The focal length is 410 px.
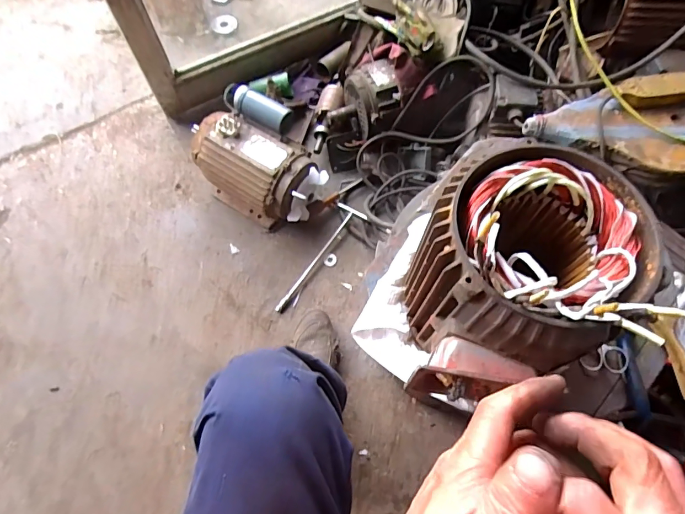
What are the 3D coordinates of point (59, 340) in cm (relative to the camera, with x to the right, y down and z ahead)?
(-58.5, 17.1, 85.5)

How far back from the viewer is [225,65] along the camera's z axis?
1.01 metres

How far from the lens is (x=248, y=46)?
3.421 ft

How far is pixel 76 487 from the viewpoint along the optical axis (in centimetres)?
75.9

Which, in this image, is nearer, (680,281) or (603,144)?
(680,281)

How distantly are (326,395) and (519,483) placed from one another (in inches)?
9.08

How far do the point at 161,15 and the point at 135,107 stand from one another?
0.830 feet

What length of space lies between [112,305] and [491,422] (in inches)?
34.37

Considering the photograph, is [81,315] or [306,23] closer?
[81,315]

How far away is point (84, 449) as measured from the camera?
77.4 centimetres

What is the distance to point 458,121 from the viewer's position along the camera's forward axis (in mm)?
966

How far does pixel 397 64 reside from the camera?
0.86 meters

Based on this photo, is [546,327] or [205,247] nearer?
[546,327]

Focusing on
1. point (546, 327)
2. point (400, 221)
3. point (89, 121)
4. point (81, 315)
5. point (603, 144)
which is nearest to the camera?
point (546, 327)

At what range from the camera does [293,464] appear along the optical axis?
1.069 feet

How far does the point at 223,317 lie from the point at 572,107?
82.6 cm

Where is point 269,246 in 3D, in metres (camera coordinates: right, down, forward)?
(-0.165, -0.023, 0.940)

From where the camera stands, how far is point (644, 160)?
752 mm

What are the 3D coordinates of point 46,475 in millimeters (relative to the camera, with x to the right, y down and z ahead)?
(-548, 405, 767)

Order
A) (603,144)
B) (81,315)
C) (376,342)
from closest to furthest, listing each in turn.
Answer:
1. (376,342)
2. (603,144)
3. (81,315)

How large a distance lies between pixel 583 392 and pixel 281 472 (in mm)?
361

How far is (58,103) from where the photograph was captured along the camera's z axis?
1055 millimetres

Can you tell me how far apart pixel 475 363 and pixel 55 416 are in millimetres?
829
